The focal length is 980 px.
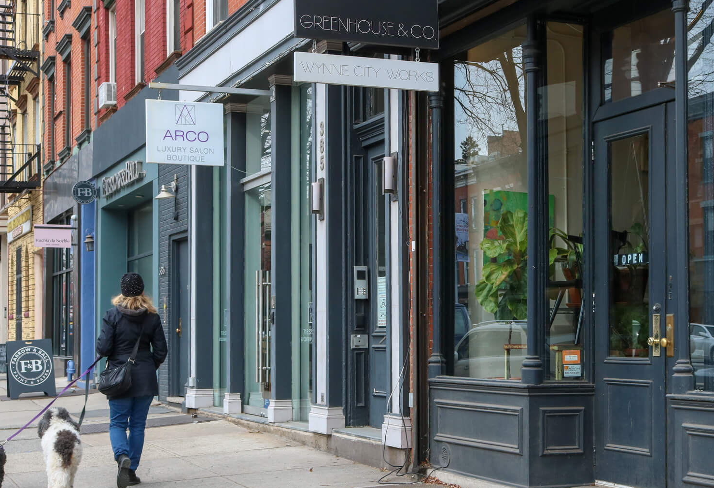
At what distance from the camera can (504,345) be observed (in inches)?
309

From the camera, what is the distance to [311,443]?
10.1m

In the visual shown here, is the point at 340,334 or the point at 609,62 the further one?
the point at 340,334

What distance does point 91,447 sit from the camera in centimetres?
1072

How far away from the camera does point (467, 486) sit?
768cm

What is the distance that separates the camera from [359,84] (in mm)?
7484

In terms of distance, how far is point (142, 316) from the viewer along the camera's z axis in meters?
8.34

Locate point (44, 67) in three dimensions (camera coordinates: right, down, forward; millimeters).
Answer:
(-8093, -4564, 25543)

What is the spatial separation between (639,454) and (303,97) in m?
6.08

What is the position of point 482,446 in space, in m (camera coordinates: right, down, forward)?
(0.97, 1.56, 7.55)

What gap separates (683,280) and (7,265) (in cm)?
2958

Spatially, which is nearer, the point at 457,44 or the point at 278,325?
the point at 457,44

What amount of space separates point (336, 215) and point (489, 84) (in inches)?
96.3

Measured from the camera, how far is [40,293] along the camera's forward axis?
2640 cm

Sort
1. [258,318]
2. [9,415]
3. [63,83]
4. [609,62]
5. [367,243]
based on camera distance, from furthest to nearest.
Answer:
[63,83] > [9,415] > [258,318] > [367,243] > [609,62]

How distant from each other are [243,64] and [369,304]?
12.0 ft

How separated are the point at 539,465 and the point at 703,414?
1.66m

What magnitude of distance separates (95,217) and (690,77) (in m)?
15.3

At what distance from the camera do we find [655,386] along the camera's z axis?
6.71 metres

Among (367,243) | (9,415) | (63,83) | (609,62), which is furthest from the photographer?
(63,83)

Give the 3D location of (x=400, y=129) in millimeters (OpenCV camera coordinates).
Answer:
(389, -1012, 8664)

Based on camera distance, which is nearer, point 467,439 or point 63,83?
point 467,439

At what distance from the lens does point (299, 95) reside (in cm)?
1147
